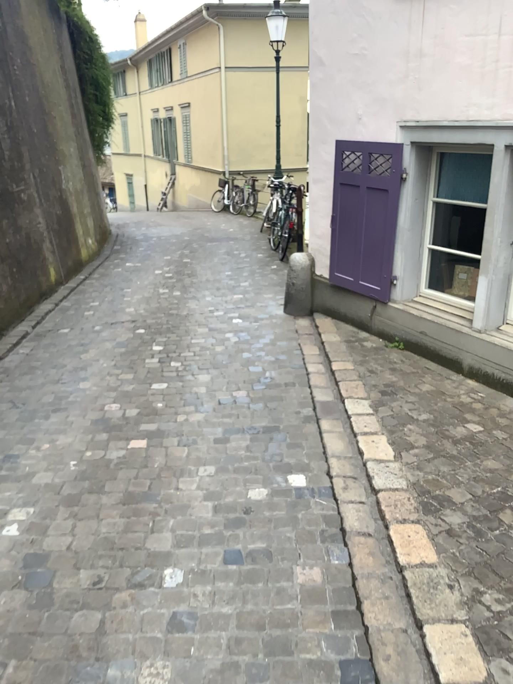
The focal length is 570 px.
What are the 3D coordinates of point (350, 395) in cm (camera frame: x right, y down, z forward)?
(58, 37, 350)

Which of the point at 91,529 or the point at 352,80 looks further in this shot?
the point at 352,80

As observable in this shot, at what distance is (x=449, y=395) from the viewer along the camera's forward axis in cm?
350

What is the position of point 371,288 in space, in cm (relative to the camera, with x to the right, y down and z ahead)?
(90, -36, 445)

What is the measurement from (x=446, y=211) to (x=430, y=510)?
7.90ft

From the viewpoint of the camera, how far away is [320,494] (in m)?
2.56

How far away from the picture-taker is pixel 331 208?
4664mm

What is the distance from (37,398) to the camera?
12.1 feet

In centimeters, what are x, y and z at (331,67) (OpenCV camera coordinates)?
(60, -211, 452)

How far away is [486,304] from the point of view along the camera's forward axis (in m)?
3.76

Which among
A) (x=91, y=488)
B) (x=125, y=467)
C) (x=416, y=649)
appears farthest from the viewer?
(x=125, y=467)

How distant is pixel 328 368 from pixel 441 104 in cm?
183

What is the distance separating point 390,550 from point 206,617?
742 millimetres

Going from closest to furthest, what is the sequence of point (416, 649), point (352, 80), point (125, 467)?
point (416, 649) < point (125, 467) < point (352, 80)

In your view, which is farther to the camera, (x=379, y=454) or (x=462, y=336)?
(x=462, y=336)

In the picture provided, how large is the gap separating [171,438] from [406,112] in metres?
2.61

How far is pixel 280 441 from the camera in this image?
305 centimetres

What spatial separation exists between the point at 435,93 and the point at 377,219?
968mm

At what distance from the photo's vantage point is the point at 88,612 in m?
1.92

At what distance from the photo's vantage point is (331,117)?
4.62 metres

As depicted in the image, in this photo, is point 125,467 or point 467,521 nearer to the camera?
point 467,521

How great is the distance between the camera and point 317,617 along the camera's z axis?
1.90 m

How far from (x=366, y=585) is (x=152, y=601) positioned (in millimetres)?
748
